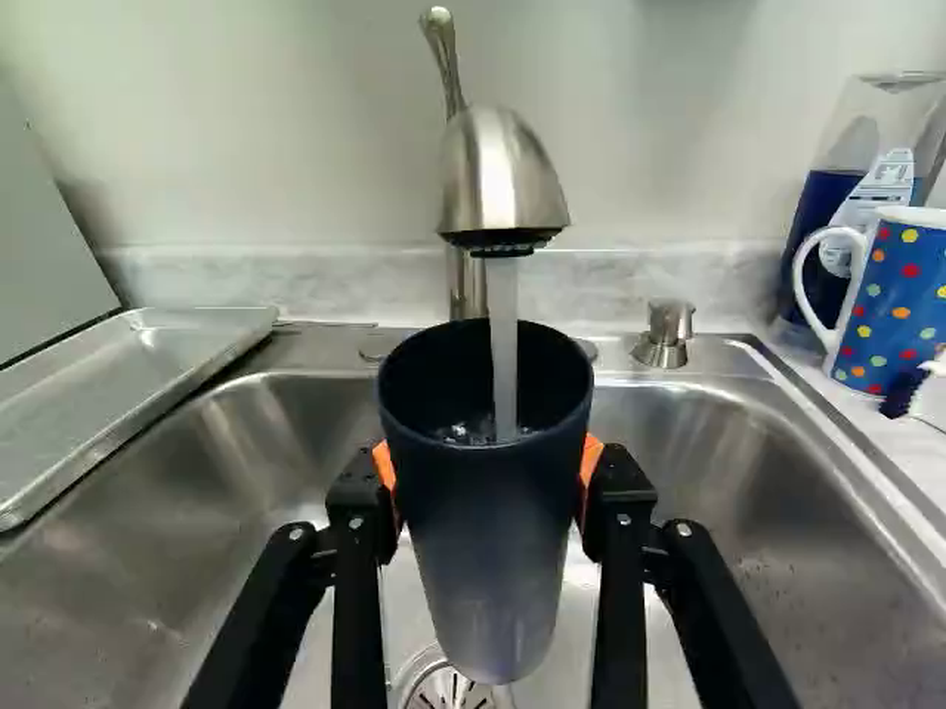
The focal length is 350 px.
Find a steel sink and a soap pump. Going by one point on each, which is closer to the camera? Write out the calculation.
Steel sink: pixel (741, 519), depth ≈ 31.3 cm
Soap pump: pixel (668, 333), depth ≈ 34.5 cm
Depths: 31.3 < 34.5
Closer: steel sink
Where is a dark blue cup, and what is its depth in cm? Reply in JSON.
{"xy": [492, 519], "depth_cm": 10.8}
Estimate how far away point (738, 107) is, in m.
0.338
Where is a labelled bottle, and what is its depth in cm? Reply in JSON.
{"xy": [884, 183], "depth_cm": 27.7}
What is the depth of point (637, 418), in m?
0.342
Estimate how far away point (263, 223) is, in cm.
44.6
